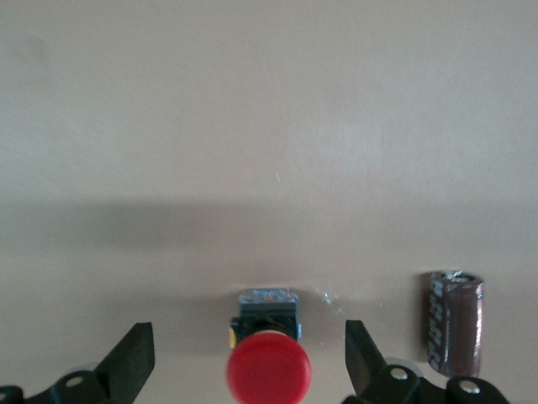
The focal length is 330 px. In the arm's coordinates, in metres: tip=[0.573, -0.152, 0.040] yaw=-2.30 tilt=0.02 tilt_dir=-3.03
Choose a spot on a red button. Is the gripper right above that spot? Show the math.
Red button: at (267, 372)
Going straight down, the gripper lands at: (251, 329)
Gap right in the image: about 0.009 m
Gap up in the image: about -0.005 m
Image right, in the arm's axes = (cos(yaw), sin(yaw)) = (cos(-2.30), sin(-2.30)) = (-0.666, -0.746)
Image up, in the arm's axes = (-sin(yaw), cos(yaw)) = (0.746, -0.666)
Move = gap right * image right + gap up * image up = 0.009 * (-0.666, -0.746) + (-0.005) * (0.746, -0.666) = (-0.010, -0.003) m
New position = tip + move = (0.573, -0.152) + (-0.010, -0.003) = (0.563, -0.155) m
Distance to move = sqrt((-0.010)^2 + (-0.003)^2) = 0.010 m
Lined up (within 0.02 m)? 0.010 < 0.02, so yes
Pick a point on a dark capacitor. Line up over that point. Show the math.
Dark capacitor: at (455, 315)
Going straight down, the gripper lands at: (251, 329)
Gap right in the image: about 0.121 m
Gap up in the image: about -0.008 m, after correcting for the viewing angle (in raw pixels, the point is above the landing spot)
Image right, in the arm's axes = (cos(yaw), sin(yaw)) = (cos(-2.30), sin(-2.30)) = (-0.666, -0.746)
Image up, in the arm's axes = (-sin(yaw), cos(yaw)) = (0.746, -0.666)
Move = gap right * image right + gap up * image up = 0.121 * (-0.666, -0.746) + (-0.008) * (0.746, -0.666) = (-0.087, -0.085) m
New position = tip + move = (0.573, -0.152) + (-0.087, -0.085) = (0.486, -0.237) m
Distance to move = sqrt((-0.087)^2 + (-0.085)^2) = 0.122 m
Lined up to begin with (within 0.02 m)? 0.122 >= 0.02, so no
